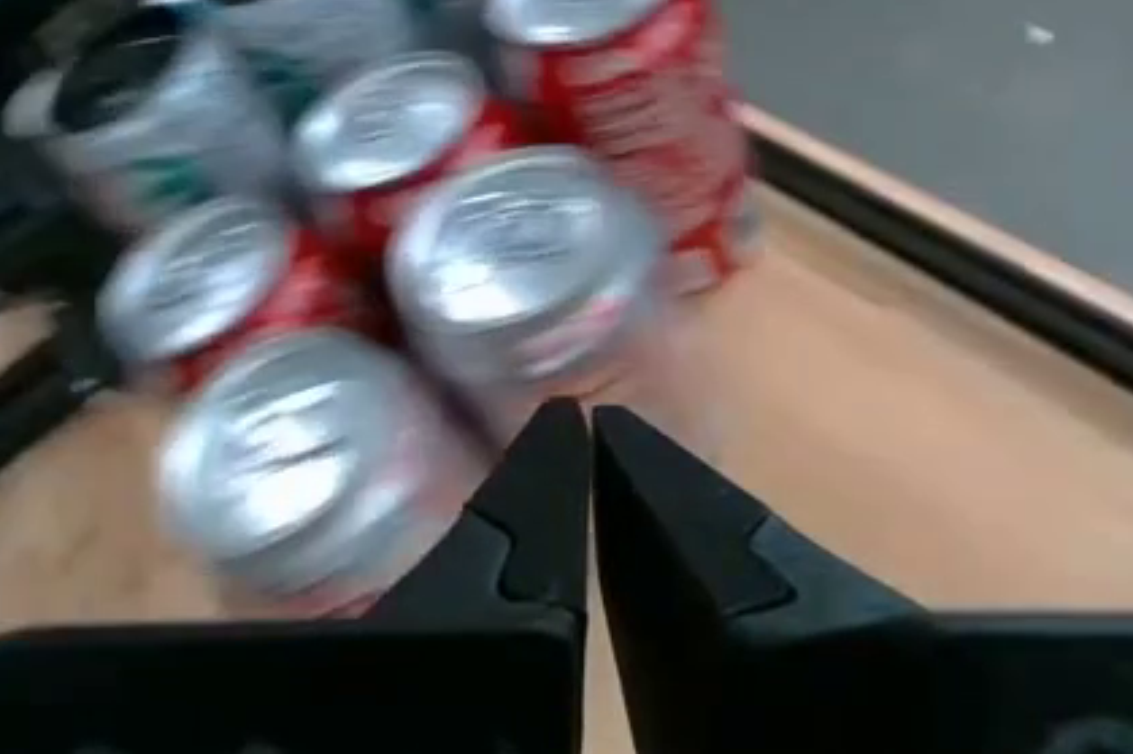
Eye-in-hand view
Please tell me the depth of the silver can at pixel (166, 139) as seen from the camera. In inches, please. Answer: about 10.1 inches
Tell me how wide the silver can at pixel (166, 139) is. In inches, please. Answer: about 2.4 inches
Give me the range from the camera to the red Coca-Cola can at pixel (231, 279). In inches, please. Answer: about 9.2 inches
